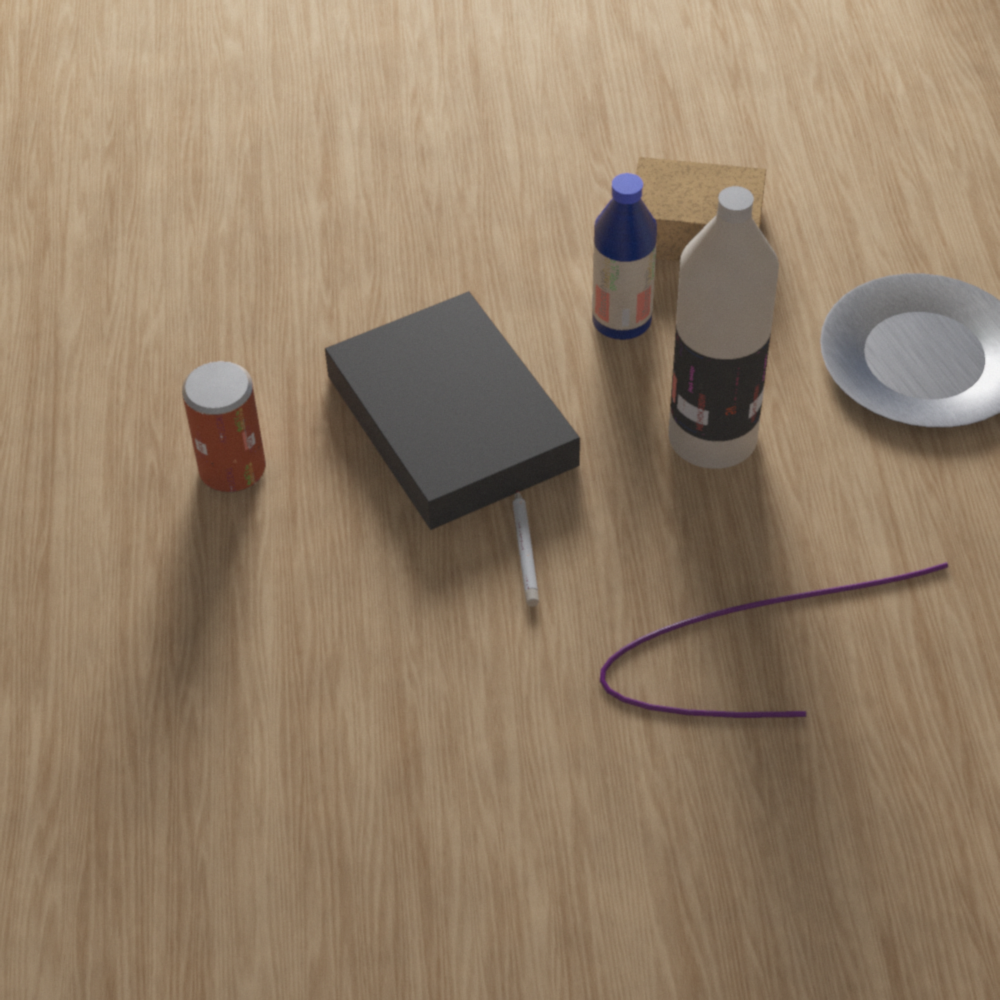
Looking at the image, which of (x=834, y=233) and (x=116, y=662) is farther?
(x=834, y=233)

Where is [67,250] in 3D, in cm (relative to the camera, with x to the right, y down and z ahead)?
(-46.5, -26.9, 215.5)

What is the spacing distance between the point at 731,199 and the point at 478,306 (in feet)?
1.24

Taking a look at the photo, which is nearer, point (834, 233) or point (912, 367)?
point (912, 367)

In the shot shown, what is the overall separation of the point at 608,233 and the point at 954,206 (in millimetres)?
447

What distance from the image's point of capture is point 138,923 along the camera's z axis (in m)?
1.65

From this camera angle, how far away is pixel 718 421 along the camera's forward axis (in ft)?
6.20

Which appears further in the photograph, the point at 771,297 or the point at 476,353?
the point at 476,353

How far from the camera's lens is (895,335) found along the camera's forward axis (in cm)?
204.7

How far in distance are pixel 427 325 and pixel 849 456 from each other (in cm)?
43.9

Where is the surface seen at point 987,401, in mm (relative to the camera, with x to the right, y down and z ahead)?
(481, -97, 1977)

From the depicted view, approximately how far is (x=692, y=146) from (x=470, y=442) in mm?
532

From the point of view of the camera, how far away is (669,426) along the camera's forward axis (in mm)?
1959

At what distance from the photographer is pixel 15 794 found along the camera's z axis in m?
1.73

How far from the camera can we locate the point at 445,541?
1.89 m

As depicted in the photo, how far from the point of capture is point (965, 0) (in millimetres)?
2399

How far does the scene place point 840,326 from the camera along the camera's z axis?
2.04 m

